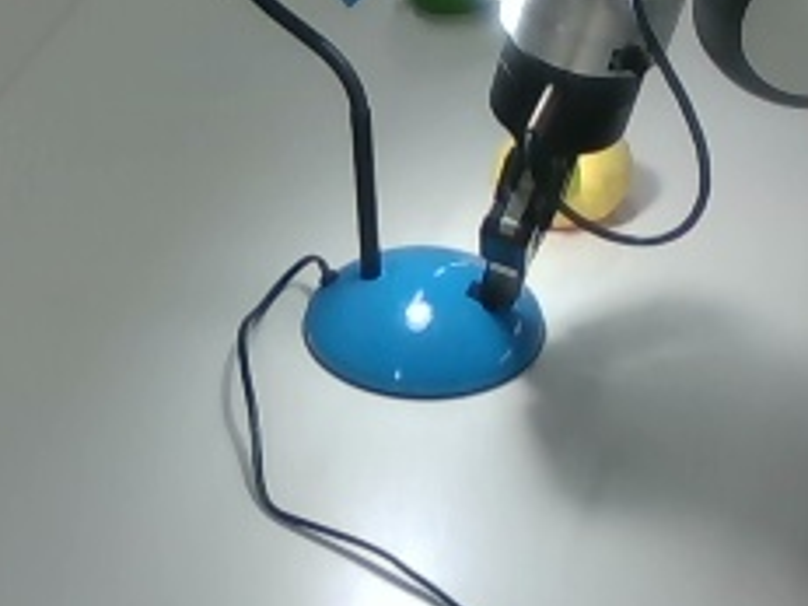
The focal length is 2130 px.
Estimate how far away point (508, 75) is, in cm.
108.4
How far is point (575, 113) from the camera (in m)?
1.073
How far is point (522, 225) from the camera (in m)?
1.104
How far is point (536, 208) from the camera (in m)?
1.123
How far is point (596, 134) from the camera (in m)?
1.085
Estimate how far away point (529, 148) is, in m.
1.094
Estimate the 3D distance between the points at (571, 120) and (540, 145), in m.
0.022
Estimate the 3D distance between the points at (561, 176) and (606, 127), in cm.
4.5
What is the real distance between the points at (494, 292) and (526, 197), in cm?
9.6
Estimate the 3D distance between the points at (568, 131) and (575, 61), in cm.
4.7
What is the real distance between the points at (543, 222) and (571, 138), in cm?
7.1
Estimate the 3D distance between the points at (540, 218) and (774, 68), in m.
0.236
